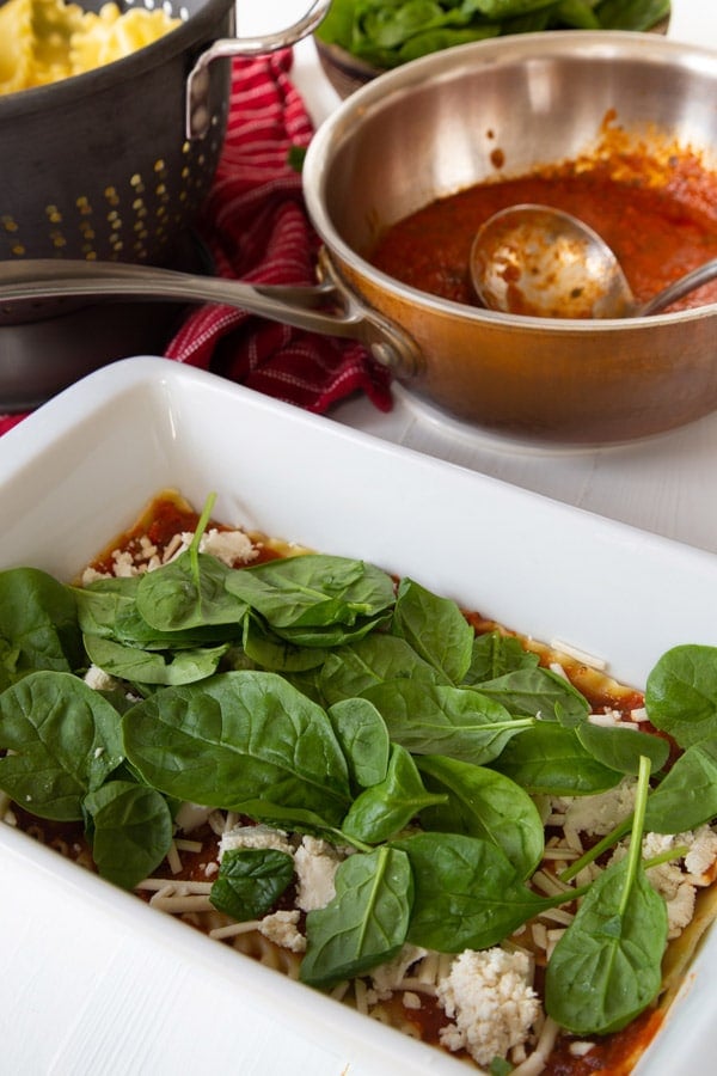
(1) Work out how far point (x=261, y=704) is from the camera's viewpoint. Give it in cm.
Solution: 50.5 cm
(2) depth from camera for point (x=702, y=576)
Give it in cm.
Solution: 52.3 cm
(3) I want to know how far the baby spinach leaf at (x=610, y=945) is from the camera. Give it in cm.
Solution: 45.6 cm
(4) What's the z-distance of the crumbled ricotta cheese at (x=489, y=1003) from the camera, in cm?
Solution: 45.1 cm
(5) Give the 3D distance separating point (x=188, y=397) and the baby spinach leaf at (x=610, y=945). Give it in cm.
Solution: 23.6 cm
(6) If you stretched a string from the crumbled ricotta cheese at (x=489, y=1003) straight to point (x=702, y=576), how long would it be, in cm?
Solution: 14.2 cm
